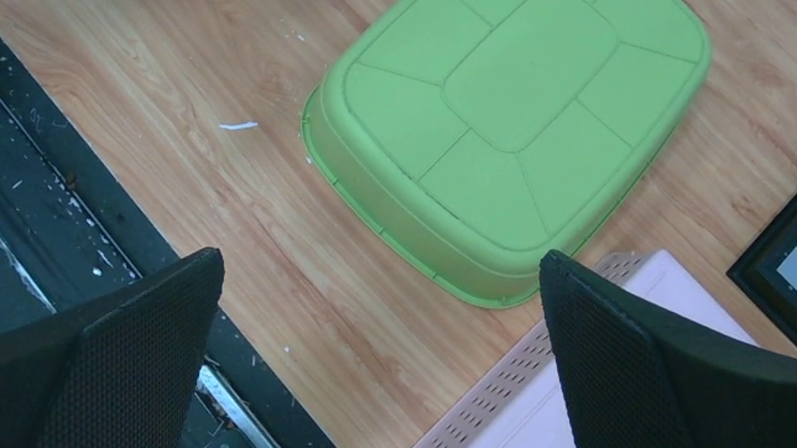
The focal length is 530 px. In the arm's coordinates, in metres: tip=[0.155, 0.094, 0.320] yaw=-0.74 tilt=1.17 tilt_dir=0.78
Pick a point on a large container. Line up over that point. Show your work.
Large container: at (495, 109)
Spot straight below the gripper: (350, 323)
Error right in the picture ≈ 0.108 m
Error up in the picture ≈ 0.162 m
Picture right, in the arm's axes = (cos(yaw), sin(yaw)) = (cos(-0.74), sin(-0.74)) = (0.738, -0.674)
Picture up, in the arm's axes = (-sin(yaw), cos(yaw)) = (0.674, 0.738)
Move = error right × picture right + error up × picture up = 0.108 × (0.738, -0.674) + 0.162 × (0.674, 0.738) = (0.189, 0.047) m
Goal = tip + move = (0.155, 0.094) + (0.189, 0.047) = (0.344, 0.141) m
Distance to move = √(0.189² + 0.047²) = 0.195 m
Already lined up (within 0.02 m)? 0.195 ≥ 0.02, so no
